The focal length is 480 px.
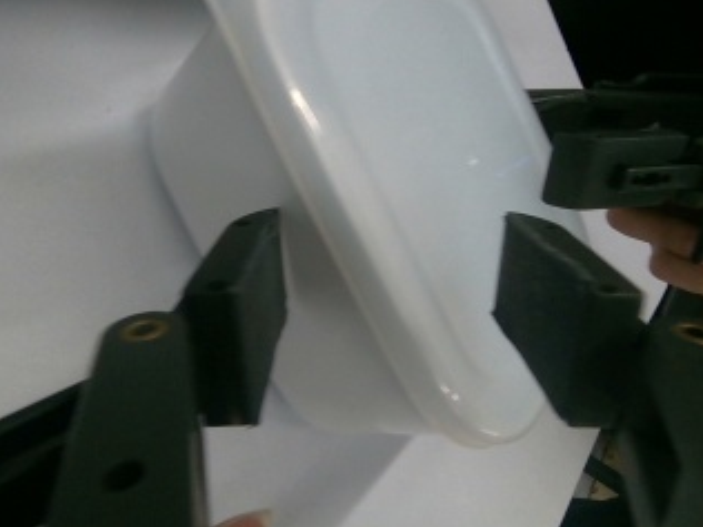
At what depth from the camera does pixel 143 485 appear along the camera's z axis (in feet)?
0.15

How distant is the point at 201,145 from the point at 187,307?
0.06m

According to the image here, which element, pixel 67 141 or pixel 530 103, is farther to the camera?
pixel 530 103

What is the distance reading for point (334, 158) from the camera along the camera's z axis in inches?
3.58

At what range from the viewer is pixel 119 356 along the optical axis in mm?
63

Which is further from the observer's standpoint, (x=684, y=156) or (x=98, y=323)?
(x=684, y=156)

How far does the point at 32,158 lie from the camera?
11.4 centimetres

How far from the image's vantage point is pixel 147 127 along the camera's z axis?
0.449 ft

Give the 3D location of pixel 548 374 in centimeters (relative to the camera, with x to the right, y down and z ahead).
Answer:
(3.3, 1.9, 8.1)

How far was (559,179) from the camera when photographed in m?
0.15

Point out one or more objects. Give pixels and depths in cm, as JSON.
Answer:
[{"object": "container", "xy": [390, 163], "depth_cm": 10.3}]

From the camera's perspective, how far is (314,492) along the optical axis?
143mm

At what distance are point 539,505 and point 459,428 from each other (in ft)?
0.55

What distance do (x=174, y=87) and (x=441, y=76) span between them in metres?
0.07

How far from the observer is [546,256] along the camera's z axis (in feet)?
0.27

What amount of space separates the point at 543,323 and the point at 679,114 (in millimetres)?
168

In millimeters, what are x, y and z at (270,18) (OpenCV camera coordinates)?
(-15, -45, 88)

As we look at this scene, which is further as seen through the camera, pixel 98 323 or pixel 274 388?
pixel 274 388
